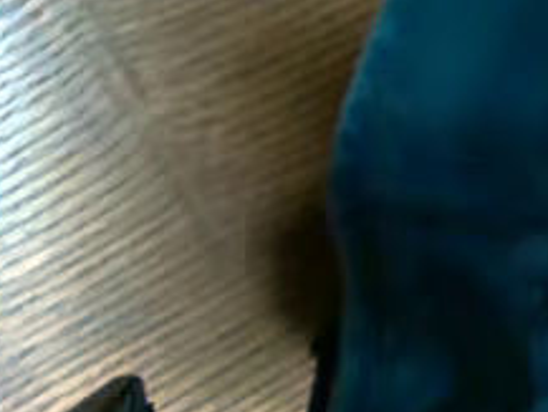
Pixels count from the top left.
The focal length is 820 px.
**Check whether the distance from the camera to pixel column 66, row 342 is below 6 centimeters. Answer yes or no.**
no

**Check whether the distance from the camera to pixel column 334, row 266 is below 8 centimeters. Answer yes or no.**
no

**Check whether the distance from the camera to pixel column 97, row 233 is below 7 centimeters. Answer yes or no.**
no

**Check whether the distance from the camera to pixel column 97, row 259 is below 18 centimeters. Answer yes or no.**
yes

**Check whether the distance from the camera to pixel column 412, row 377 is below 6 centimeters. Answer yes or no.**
no

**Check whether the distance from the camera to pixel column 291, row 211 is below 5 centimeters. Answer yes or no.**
no

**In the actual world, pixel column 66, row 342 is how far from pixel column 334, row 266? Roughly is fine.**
approximately 4 centimeters

